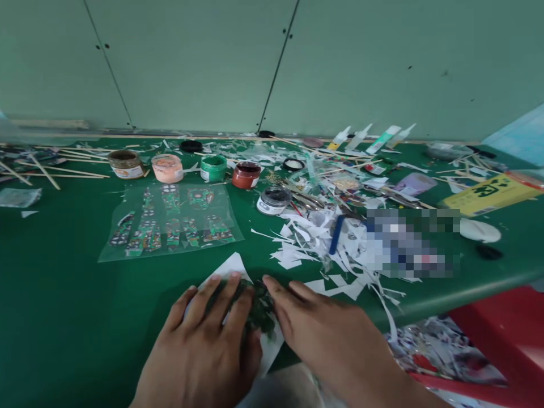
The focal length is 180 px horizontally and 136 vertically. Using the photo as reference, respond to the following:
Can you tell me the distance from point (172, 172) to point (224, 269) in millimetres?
243

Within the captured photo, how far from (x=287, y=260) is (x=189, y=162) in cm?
34.2

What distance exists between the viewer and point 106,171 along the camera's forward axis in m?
0.31

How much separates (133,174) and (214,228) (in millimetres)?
214

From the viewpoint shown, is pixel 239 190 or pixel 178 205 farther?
pixel 239 190

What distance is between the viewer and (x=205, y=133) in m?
0.56

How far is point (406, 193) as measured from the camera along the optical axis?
509 mm

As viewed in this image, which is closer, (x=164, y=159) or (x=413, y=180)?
(x=164, y=159)

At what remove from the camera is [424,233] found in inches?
17.07

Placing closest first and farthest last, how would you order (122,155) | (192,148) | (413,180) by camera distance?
(122,155), (192,148), (413,180)

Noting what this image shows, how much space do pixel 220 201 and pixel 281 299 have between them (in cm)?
22.4

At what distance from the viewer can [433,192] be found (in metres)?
0.58

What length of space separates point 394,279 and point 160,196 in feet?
1.38

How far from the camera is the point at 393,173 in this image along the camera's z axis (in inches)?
24.28

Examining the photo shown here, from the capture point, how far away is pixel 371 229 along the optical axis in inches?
16.93

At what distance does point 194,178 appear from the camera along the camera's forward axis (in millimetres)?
365

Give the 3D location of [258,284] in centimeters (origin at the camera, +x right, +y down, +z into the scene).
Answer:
(-2.0, 14.4, 24.4)

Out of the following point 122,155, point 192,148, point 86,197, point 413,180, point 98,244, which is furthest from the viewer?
point 413,180

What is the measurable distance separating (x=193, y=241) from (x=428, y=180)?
539 mm

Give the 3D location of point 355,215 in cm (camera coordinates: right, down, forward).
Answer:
(15.9, 3.0, 40.7)

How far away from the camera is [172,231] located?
0.26 metres

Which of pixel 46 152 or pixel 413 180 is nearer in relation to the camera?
pixel 46 152

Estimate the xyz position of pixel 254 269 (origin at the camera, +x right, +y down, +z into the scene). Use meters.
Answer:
(-0.026, 0.125, 0.259)
